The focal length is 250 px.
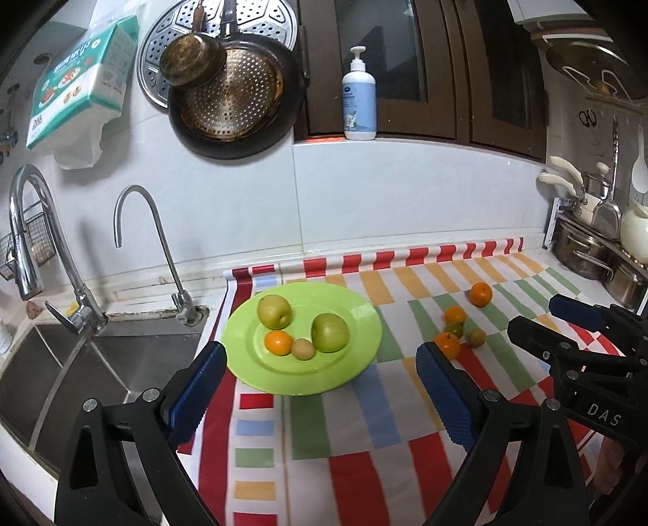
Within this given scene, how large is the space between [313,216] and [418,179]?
0.216 m

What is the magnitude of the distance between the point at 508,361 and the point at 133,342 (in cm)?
62.3

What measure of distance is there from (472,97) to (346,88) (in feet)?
1.087

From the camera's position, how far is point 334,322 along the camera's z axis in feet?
0.974

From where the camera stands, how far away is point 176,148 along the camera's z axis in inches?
13.42

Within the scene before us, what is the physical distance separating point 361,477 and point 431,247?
0.435 metres

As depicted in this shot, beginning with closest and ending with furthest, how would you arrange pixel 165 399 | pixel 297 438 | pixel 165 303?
1. pixel 165 399
2. pixel 297 438
3. pixel 165 303

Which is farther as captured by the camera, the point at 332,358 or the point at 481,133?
the point at 481,133

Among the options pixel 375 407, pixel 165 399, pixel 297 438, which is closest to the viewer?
pixel 165 399

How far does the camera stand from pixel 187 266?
17.87 inches

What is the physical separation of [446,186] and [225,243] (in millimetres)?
456

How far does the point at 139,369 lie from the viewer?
0.312m

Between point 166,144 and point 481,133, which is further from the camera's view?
point 481,133

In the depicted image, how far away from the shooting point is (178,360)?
12.95 inches

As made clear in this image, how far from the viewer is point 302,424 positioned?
226 mm

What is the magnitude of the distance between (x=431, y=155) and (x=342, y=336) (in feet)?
1.221

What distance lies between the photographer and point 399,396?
246 mm

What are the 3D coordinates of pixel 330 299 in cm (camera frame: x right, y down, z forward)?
(1.5, 3.9, 39.6)

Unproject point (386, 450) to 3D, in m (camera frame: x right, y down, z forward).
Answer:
(0.064, 0.171, 0.192)

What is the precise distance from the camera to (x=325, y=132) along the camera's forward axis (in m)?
0.430

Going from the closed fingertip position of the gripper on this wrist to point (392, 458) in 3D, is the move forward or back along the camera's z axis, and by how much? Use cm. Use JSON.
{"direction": "forward", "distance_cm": 5.3}

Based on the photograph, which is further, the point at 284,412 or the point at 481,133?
the point at 481,133

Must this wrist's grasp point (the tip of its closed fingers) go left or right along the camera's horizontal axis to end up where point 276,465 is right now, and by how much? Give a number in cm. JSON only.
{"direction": "left", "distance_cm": 4.2}

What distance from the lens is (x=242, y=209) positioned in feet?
1.377

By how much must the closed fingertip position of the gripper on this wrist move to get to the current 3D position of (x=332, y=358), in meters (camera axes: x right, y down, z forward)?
(0.014, 0.070, 0.168)

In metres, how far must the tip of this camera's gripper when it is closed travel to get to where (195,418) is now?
0.077

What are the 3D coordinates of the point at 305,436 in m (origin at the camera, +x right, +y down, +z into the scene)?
(-0.016, 0.164, 0.214)
